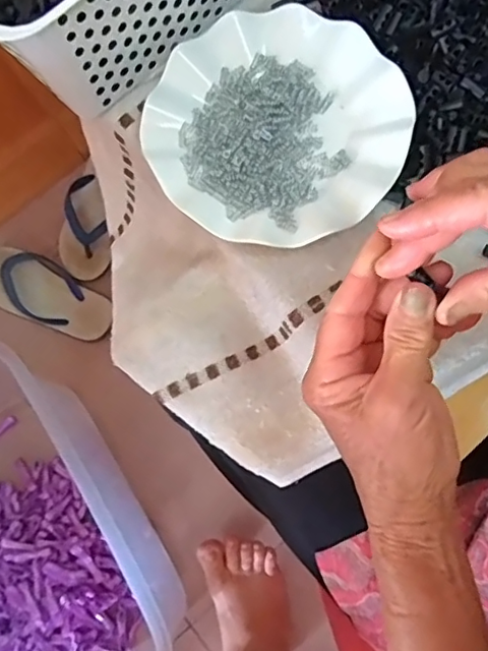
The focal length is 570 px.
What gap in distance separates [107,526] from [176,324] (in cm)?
29.0

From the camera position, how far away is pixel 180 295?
456mm

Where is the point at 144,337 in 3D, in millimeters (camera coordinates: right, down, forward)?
(-79, 9, 463)

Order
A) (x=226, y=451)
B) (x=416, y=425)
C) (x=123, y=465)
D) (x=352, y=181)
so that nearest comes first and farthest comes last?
(x=416, y=425), (x=352, y=181), (x=226, y=451), (x=123, y=465)

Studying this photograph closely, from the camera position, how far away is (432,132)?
391mm

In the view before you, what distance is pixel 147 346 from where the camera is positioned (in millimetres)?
458

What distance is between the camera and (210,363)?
43.7 cm

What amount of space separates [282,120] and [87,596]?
0.69 m

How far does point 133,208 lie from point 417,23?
0.29 metres

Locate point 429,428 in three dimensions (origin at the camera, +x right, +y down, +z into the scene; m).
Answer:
(0.090, 0.050, 0.271)

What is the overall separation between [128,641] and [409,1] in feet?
2.70

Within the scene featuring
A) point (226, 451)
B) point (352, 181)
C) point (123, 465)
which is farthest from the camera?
point (123, 465)

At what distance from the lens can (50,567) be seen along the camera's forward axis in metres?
0.80

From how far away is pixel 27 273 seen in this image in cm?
91.7

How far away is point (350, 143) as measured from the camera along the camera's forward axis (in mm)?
401

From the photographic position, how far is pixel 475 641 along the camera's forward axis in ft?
0.92

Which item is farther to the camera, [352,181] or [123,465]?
[123,465]

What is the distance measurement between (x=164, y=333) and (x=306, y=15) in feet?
0.87

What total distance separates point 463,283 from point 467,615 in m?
0.17

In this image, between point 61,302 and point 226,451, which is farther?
point 61,302

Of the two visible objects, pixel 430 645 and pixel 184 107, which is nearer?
pixel 430 645

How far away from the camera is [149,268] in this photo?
0.50m

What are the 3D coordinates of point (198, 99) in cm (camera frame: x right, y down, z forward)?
(-3.3, -16.8, 41.8)
